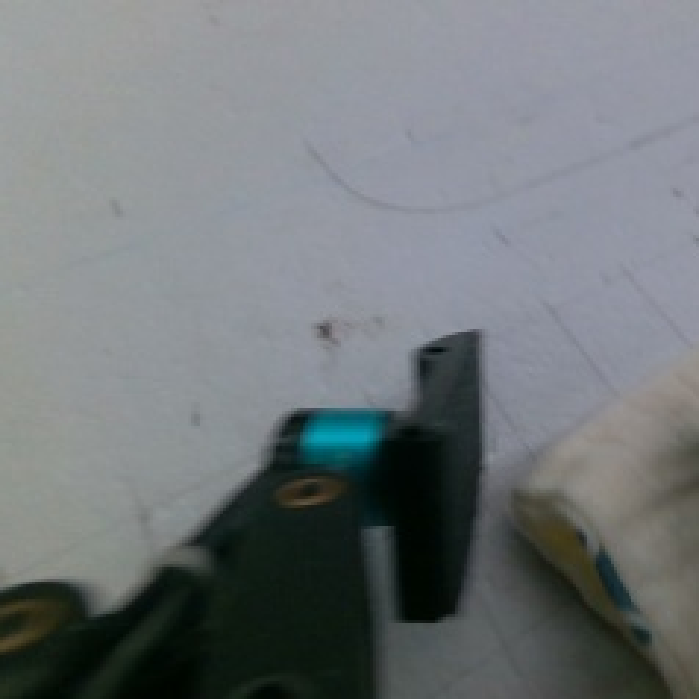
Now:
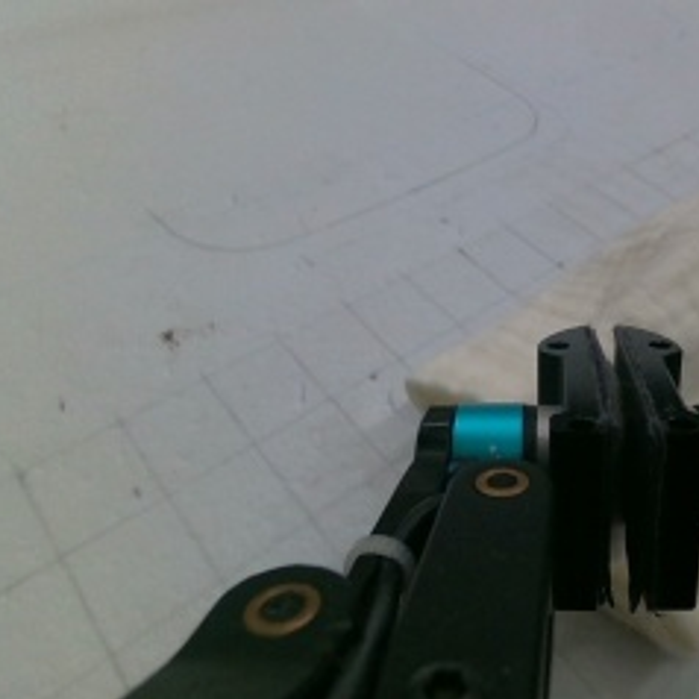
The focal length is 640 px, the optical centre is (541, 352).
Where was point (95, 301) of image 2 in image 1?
[240, 267]
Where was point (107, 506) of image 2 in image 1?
hidden
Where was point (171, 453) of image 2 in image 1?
hidden
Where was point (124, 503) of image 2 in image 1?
hidden
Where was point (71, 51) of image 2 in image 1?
out of view
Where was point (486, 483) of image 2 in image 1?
on the gripper
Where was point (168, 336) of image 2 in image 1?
[325, 329]
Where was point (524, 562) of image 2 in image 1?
on the gripper
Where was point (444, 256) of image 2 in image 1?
[677, 248]
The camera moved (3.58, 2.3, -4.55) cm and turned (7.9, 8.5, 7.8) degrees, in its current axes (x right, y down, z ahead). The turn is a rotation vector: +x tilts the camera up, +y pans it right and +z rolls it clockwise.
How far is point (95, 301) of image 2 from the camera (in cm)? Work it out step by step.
Match in image 1: (240, 267)
Lens distortion: small
With the camera's turn undone = (240, 267) rotated by (-7.9, -8.5, -7.8) degrees = (113, 404)
Parallax in y = 404 - 301 = 103 px
Pixels from centre = 404 - 352 = 52 px
Depth = (focal length * move down - pixels from centre * move ahead) / parallax = (640 * 2.3 - 52 * (-4.55)) / 103 = (1472 - (-236.6)) / 103 = 1708.6 / 103 = 16.6 cm
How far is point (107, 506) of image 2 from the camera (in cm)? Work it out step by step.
Match in image 1: hidden, so can't triangulate
Estimated depth ~ 13.0 cm
